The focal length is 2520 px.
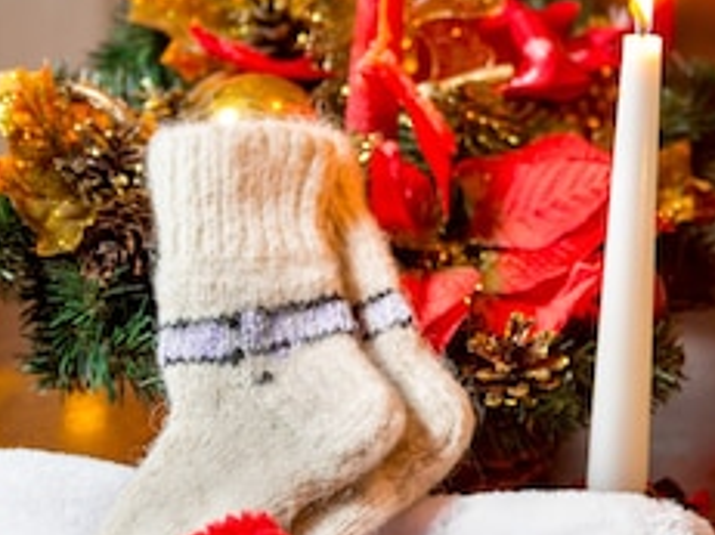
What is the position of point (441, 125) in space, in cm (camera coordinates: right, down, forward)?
(3, -6, 101)

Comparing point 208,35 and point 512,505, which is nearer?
point 512,505

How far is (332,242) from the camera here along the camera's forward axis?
0.95 m

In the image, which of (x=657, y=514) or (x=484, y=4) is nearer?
(x=657, y=514)

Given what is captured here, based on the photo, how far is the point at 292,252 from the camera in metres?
0.93

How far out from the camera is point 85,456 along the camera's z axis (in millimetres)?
1049

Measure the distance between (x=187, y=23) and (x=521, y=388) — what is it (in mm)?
279

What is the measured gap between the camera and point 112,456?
109 centimetres

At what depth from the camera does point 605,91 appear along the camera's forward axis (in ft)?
3.70

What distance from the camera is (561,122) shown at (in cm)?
111

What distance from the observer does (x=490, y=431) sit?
98 centimetres

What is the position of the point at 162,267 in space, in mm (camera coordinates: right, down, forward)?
(-70, 0, 918)

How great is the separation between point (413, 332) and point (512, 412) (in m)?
0.06

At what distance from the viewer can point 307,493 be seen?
0.87 metres

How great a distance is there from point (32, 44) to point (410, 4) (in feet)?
4.56

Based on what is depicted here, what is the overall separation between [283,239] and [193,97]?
0.18 meters

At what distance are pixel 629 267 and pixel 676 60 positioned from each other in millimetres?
319

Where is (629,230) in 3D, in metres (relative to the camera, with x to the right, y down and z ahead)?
(0.10, -0.01, 0.89)

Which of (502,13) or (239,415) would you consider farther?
(502,13)

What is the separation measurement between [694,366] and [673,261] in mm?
185

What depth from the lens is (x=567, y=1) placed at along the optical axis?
47.2 inches
